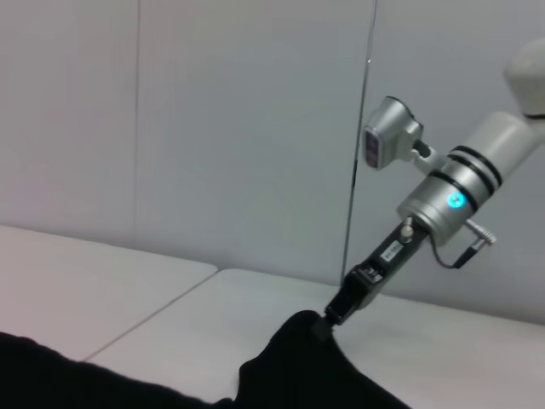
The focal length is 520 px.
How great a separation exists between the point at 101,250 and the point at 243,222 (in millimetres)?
246

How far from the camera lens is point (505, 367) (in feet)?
1.917

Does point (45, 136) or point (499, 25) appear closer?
point (499, 25)

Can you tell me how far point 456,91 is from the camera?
0.714 meters

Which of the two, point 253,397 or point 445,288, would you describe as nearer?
point 253,397

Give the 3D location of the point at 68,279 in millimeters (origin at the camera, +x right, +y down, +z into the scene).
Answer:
(-279, 102, 737)

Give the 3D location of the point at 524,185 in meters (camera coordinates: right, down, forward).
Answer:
(0.349, -0.030, 0.710)

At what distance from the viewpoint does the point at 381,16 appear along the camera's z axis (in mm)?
727

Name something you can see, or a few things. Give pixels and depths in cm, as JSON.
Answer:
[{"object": "grey wall", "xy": [213, 128], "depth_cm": 82.6}, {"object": "black fabric", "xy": [299, 349], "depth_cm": 54.0}]

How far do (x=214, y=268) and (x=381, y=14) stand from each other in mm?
452

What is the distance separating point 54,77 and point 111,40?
0.126 metres

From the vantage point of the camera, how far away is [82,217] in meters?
0.929

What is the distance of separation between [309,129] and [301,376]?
39.5cm

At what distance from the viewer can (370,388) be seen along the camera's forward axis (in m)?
0.503

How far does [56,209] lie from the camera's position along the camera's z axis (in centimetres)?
94.1

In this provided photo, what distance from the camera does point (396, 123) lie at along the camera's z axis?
512mm

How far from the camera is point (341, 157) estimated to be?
2.541ft

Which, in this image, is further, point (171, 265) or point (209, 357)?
point (171, 265)
